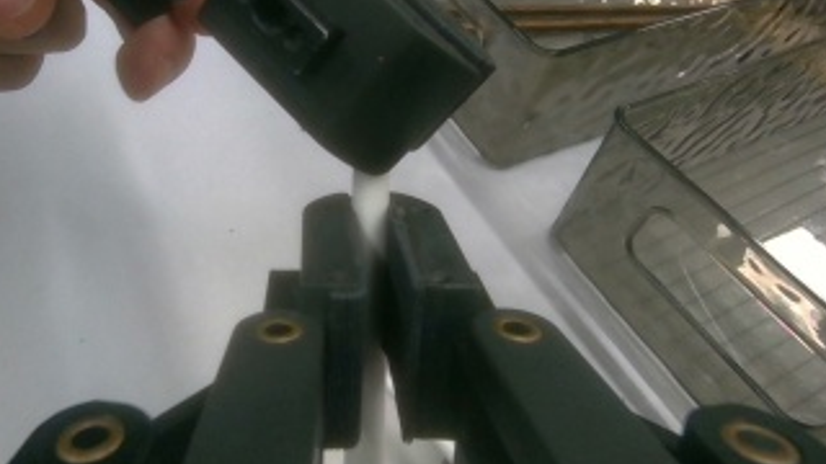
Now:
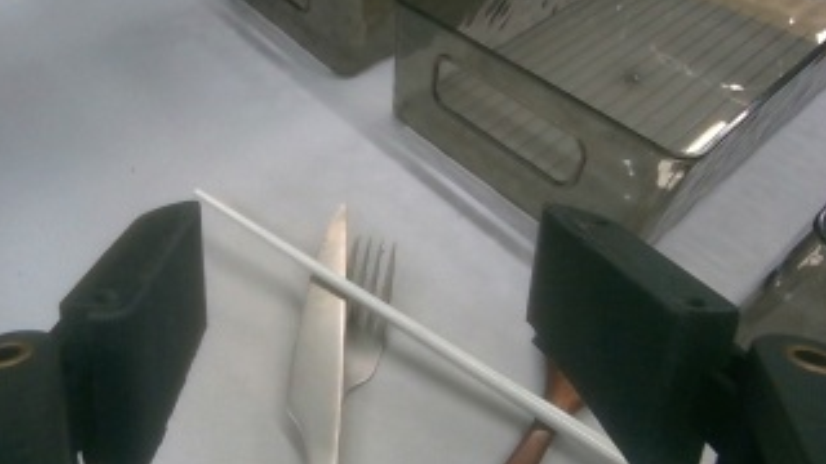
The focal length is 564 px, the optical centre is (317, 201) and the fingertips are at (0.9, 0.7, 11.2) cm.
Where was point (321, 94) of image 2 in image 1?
[465, 183]
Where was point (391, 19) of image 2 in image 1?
[574, 113]
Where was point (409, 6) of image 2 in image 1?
[632, 134]
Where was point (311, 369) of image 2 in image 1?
out of view
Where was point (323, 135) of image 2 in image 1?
[466, 242]
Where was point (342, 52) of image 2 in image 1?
[500, 137]
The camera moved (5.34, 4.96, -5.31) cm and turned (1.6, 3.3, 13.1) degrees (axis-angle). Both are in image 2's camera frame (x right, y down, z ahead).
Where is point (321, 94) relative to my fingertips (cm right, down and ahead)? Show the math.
Match in image 1: (465, 183)
Lens distortion: small
Corrected for the turn = (465, 183) rotated by (-1.6, -3.3, -13.1) degrees = (425, 170)
Shift in x = 425 - 321 = 104 px
Pixels from centre = 425 - 317 = 108 px
Depth = (focal length · move right - pixels from centre · move ahead) / shift = (564 · 5.34 - 108 · (-5.31)) / 104 = (3011.76 - (-573.48)) / 104 = 3585.24 / 104 = 34.5 cm
Right of the camera = (x - centre x) · depth / focal length = (321 - 317) · 34.5 / 564 = 0.2 cm
Down from the camera = (y - centre y) · depth / focal length = (94 - 201) · 34.5 / 564 = -6.5 cm
Offset = (right, down, depth) - fingertips = (0.2, -6.5, 34.5) - (0.9, 0.7, 11.2) = (-0.7, -7.2, 23.3) cm
If I closed now, would that point be between the fingertips? no
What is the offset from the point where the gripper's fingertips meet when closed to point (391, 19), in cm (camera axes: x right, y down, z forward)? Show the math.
Match in image 1: (574, 113)
Lens distortion: small
Corrected for the turn = (574, 113) rotated by (-1.6, -3.3, -13.1) degrees = (511, 80)
Shift in x = 511 - 391 = 120 px
Pixels from centre = 511 - 317 = 194 px
Depth = (focal length · move right - pixels from centre · move ahead) / shift = (564 · 5.34 - 194 · (-5.31)) / 120 = (3011.76 - (-1030.14)) / 120 = 4041.9 / 120 = 33.7 cm
Right of the camera = (x - centre x) · depth / focal length = (391 - 317) · 33.7 / 564 = 4.4 cm
Down from the camera = (y - centre y) · depth / focal length = (19 - 201) · 33.7 / 564 = -10.9 cm
Offset = (right, down, depth) - fingertips = (4.4, -10.9, 33.7) - (0.9, 0.7, 11.2) = (3.5, -11.6, 22.5) cm
If I closed now, would that point be between the fingertips? no
